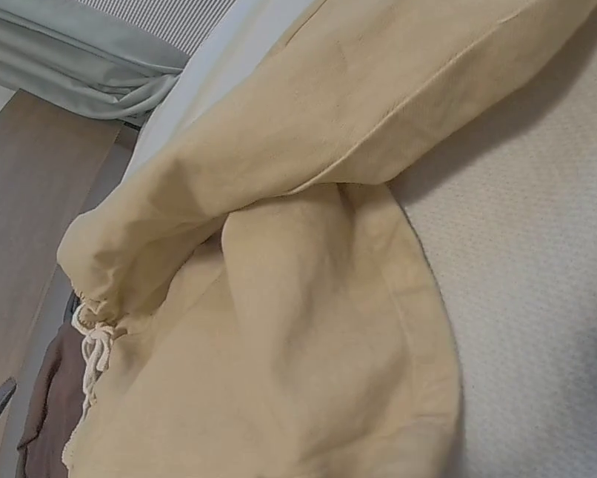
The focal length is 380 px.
- Is the spot at pixel 105,1 more than 470 millimetres from where the picture was taken? (yes/no)
- yes
- What is the depth value of the spot at pixel 192,166? Tell me briefly.
- About 130 millimetres.
- Find the depth of the spot at pixel 289,4. Tell me briefly.
- Roughly 358 millimetres.
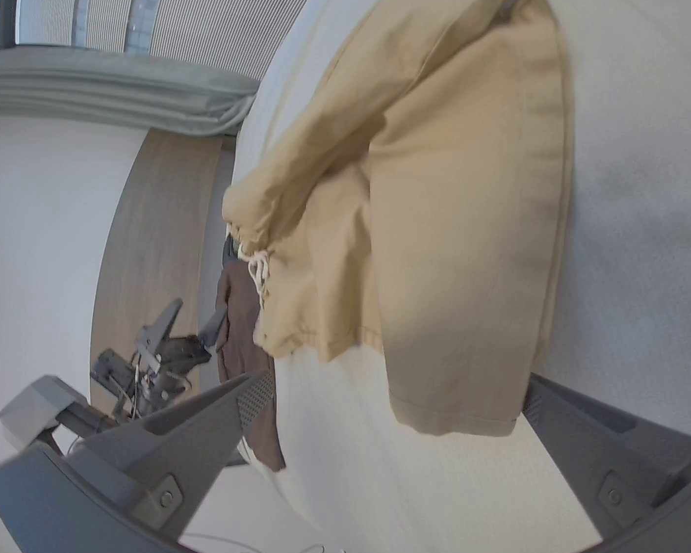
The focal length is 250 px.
- Is the spot at pixel 437,454 more than 80 millimetres from where the picture was taken? (yes/no)
- yes
- What is the depth value of the spot at pixel 369,135? Tell me briefly.
- About 170 millimetres.
- Find the depth of the spot at pixel 248,143. Tell me briefly.
- Roughly 816 millimetres.
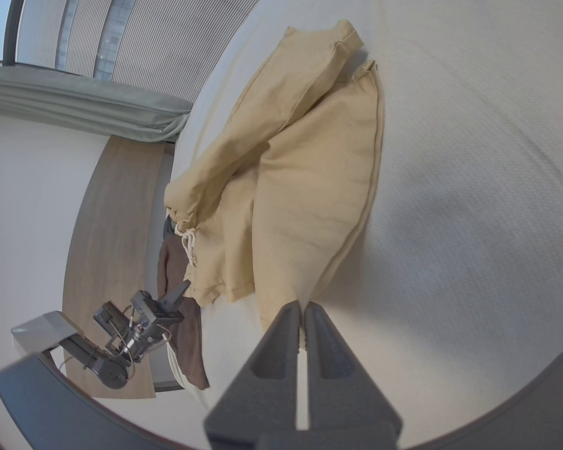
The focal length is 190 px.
- Is the spot at pixel 301,70 more than 270 millimetres from where the picture was taken? (yes/no)
- no
- What is the depth value of the spot at pixel 283,175? Tell me briefly.
- About 165 millimetres.
- Find the depth of the spot at pixel 171,53. Tell me briefly.
- Roughly 779 millimetres.
